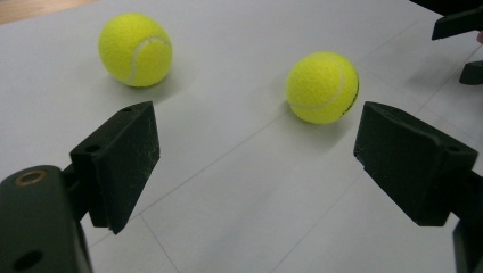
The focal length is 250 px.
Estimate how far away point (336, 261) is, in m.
0.173
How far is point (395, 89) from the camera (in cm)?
29.7
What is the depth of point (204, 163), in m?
0.204
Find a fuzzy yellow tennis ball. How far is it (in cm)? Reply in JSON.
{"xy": [134, 42], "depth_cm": 20.6}
